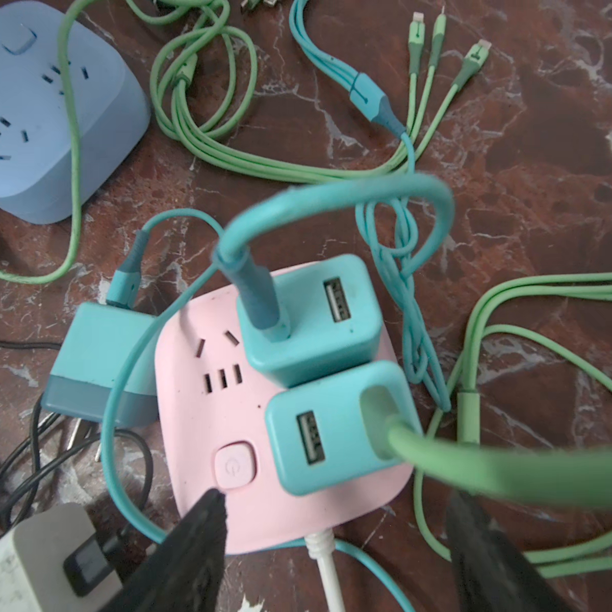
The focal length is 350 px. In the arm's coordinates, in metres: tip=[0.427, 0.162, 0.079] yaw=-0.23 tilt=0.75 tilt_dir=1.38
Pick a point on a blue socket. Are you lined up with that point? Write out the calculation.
Blue socket: at (14, 105)
Where the gripper would land if it went straight down: (330, 479)
Error right in the image: about -0.161 m
Error up in the image: about 0.164 m
Image right, in the arm's axes = (cos(yaw), sin(yaw)) = (cos(-0.23), sin(-0.23)) = (0.974, -0.228)
Image up, in the arm's axes = (-sin(yaw), cos(yaw)) = (0.228, 0.974)
Move = error right * image right + error up * image up = -0.161 * (0.974, -0.228) + 0.164 * (0.228, 0.974) = (-0.119, 0.196) m
Target = tip + move = (0.427, 0.162) + (-0.119, 0.196) = (0.308, 0.358) m
Distance to move = sqrt((-0.119)^2 + 0.196^2) = 0.229 m
Lined up (within 0.02 m)? 0.229 >= 0.02, so no
